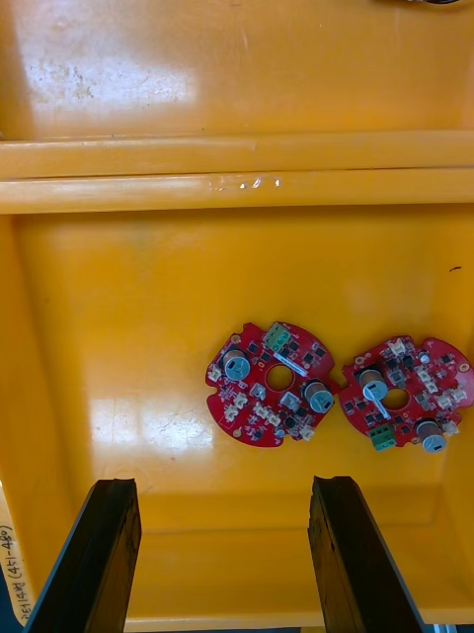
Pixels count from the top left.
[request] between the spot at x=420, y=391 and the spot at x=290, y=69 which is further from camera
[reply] the spot at x=420, y=391
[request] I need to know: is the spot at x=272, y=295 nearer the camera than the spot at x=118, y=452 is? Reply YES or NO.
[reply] YES
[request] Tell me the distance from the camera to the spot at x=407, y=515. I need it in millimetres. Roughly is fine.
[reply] approx. 324 mm
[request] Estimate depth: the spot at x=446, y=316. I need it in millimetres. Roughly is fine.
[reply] approx. 264 mm
